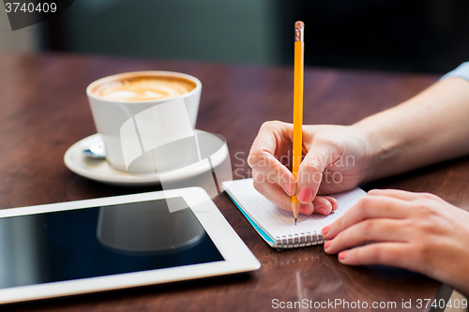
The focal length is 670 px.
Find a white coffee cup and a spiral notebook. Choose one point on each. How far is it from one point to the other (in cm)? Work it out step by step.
White coffee cup: pixel (130, 109), depth ≈ 65.1 cm
Spiral notebook: pixel (281, 218), depth ≈ 58.1 cm
Difference across the image ≈ 17.3 cm
Depth difference = 65.1 − 58.1 = 7.0 cm
Distance = √(difference across the image² + depth difference²) = √(17.3² + 7.0²) = 18.7 cm
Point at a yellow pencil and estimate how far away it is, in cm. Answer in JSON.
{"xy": [297, 107], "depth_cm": 56.5}
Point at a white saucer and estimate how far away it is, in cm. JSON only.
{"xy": [122, 176], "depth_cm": 63.9}
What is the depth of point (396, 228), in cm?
51.8
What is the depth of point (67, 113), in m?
0.878
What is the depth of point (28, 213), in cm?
58.7
